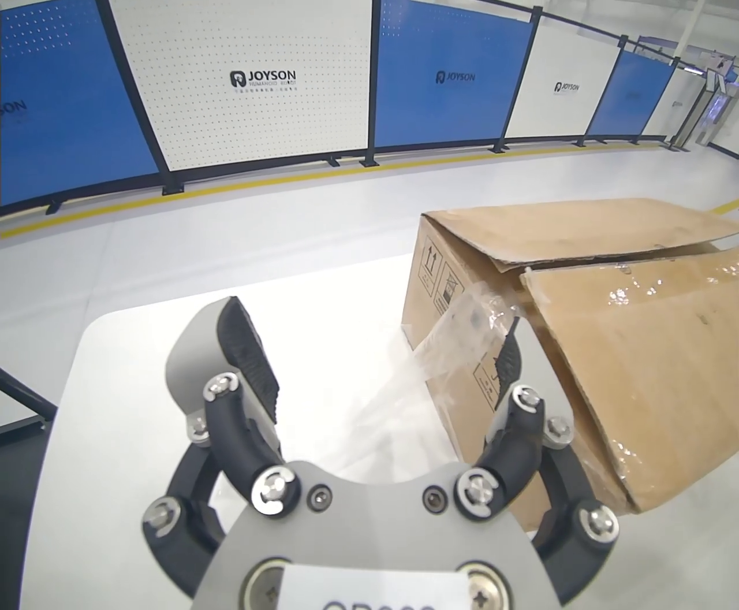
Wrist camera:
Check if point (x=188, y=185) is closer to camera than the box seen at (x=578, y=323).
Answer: No
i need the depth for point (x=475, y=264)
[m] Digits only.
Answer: 0.21
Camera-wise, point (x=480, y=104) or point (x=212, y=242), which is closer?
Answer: point (x=212, y=242)
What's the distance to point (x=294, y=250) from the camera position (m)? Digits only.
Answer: 1.46
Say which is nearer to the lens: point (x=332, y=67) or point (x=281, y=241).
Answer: point (x=281, y=241)
